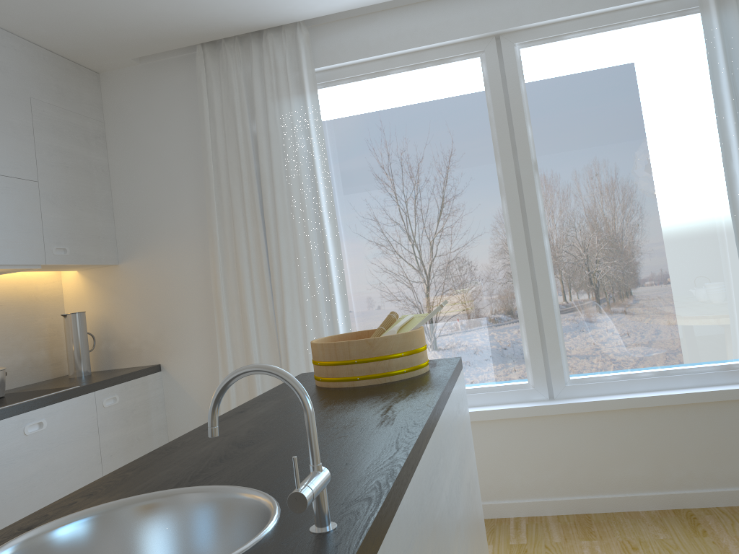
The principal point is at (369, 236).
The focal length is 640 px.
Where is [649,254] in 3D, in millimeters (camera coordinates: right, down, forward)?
(1402, 92, 3201)

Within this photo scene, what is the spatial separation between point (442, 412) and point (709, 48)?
2485 millimetres

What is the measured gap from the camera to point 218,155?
3563 mm

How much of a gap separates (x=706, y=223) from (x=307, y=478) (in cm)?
296

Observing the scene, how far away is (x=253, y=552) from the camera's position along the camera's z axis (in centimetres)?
76

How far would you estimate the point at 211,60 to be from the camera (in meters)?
3.61

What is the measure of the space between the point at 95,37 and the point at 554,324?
2.80 meters

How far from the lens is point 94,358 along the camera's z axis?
147 inches

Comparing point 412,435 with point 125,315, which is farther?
point 125,315

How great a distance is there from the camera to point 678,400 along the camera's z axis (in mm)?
3014

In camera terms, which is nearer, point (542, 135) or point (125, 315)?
point (542, 135)

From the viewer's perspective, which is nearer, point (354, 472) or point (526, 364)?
point (354, 472)

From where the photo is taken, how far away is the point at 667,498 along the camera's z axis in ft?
9.98

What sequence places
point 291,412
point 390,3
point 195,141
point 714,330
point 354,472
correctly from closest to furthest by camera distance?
point 354,472 → point 291,412 → point 714,330 → point 390,3 → point 195,141

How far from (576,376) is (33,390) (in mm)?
2681

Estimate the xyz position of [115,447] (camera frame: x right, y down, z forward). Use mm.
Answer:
(-1255, 1041, 3152)

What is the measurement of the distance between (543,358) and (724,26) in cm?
184

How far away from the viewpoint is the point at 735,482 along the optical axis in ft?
9.81

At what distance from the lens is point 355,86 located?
3.57 metres

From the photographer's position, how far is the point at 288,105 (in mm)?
3472

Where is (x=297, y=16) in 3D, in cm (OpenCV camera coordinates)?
(-38, -117, 339)

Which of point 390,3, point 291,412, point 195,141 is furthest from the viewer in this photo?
point 195,141

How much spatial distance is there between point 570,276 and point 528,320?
312 millimetres
